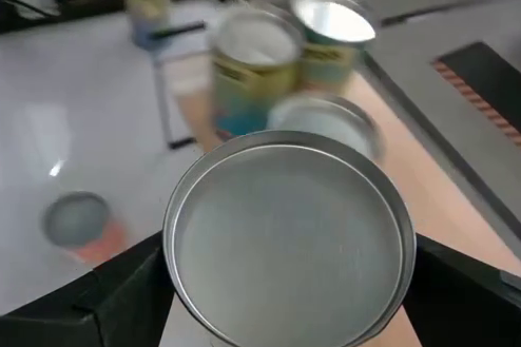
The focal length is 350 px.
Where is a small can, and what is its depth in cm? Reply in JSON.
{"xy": [256, 37], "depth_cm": 24.8}
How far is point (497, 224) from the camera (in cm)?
149.3
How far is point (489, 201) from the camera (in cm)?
154.8
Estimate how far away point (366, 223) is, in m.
0.098
